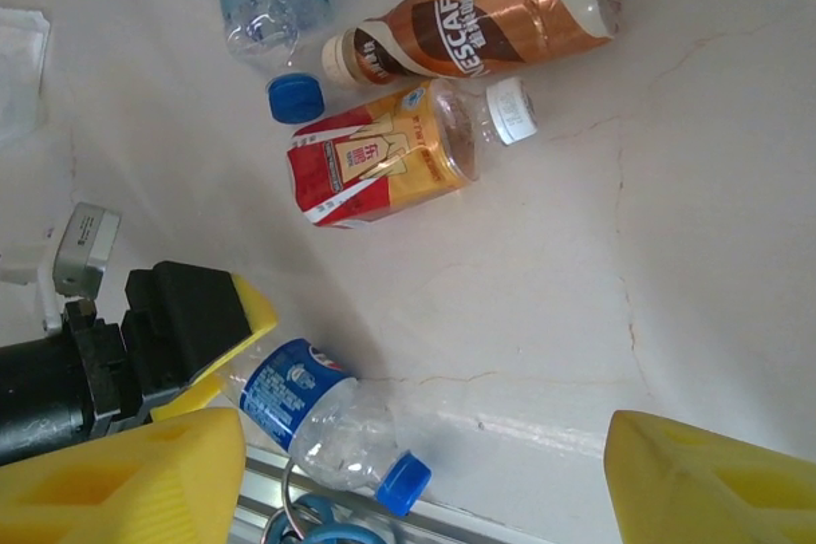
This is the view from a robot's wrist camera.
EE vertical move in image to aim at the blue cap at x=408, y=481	Down
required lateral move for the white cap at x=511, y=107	Right
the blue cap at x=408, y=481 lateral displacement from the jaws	Left by 0.3 inches
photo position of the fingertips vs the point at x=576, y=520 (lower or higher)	Higher
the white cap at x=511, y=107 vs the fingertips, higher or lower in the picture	Higher
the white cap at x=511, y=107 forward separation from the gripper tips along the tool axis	7.2 inches
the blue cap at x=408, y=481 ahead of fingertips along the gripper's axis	5.0 inches
